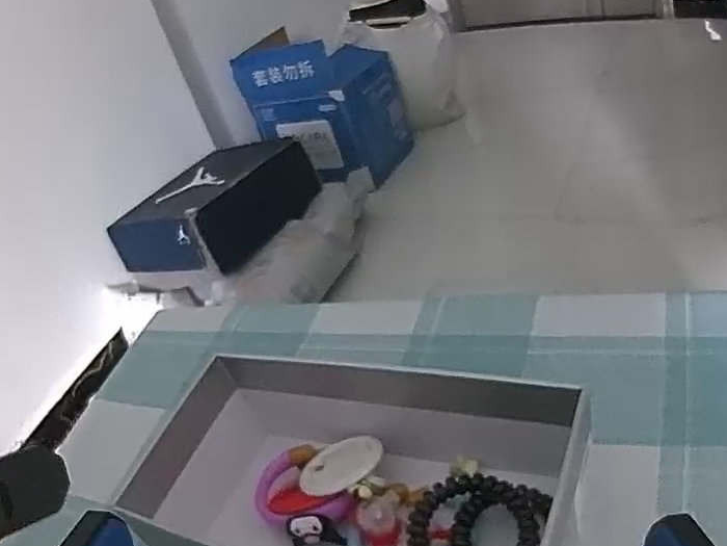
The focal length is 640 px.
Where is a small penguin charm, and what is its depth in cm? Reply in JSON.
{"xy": [307, 530], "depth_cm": 27.1}
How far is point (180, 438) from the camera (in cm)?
28.8
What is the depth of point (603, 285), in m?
1.016
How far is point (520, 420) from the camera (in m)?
0.256
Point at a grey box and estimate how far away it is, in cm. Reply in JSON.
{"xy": [249, 409], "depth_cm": 32.7}
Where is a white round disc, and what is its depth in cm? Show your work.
Position in the image: (342, 465)
Edge pixels: (303, 490), (378, 440)
Apparent size = √((378 − 303)² + (490 − 440)²) = 90 px
Actual size ≈ 4.2 cm
Distance = focal length × actual size / apparent size = 640 × 4.2 / 90 = 29.9 cm
